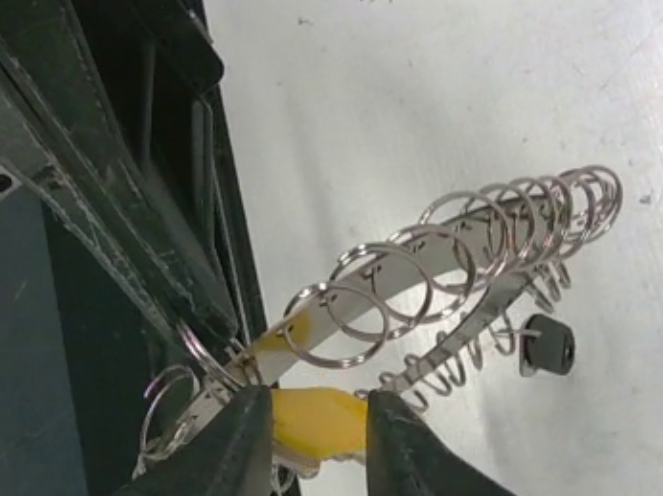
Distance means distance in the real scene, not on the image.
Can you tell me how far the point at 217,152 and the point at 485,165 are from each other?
179 mm

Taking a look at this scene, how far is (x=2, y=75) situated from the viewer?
148 millimetres

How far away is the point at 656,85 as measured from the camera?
0.38 meters

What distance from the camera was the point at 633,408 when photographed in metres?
0.36

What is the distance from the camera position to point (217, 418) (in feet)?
0.40

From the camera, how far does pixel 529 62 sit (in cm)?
40.9

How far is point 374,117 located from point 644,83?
145 mm

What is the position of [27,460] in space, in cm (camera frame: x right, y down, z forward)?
(-21.5, 15.0, 52.2)

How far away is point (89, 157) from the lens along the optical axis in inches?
5.81

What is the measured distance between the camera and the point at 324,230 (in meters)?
0.45

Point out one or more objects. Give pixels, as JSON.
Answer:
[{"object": "keyring", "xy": [491, 238]}, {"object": "yellow key", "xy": [317, 424]}]

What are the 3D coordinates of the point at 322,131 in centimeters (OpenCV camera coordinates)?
(-0.5, -6.9, 45.6)

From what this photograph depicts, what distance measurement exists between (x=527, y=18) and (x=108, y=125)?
0.32m

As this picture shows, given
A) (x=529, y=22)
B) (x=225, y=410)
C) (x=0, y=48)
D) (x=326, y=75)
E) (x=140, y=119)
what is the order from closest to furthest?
1. (x=225, y=410)
2. (x=0, y=48)
3. (x=140, y=119)
4. (x=529, y=22)
5. (x=326, y=75)

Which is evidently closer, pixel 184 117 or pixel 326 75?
pixel 184 117

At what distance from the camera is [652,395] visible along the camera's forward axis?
35.9 cm

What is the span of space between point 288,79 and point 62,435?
0.28m

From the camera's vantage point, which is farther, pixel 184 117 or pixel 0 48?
pixel 184 117
